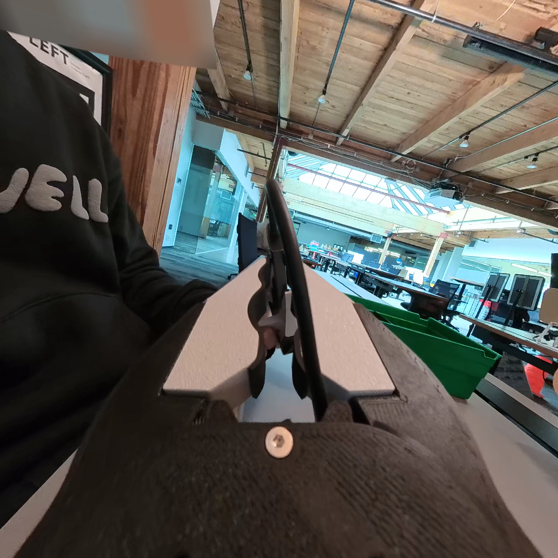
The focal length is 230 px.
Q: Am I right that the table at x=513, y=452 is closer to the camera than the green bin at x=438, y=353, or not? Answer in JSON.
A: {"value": true}
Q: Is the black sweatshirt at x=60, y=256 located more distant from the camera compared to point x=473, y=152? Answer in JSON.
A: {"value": false}
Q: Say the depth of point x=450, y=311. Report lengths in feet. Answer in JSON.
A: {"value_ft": 15.1}
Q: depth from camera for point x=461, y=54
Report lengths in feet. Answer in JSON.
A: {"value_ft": 8.7}
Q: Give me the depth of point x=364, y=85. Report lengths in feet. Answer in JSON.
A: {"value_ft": 11.5}
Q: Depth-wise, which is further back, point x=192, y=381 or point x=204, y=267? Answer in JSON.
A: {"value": "point x=204, y=267"}
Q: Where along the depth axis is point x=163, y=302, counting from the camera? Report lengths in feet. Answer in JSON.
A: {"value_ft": 1.2}
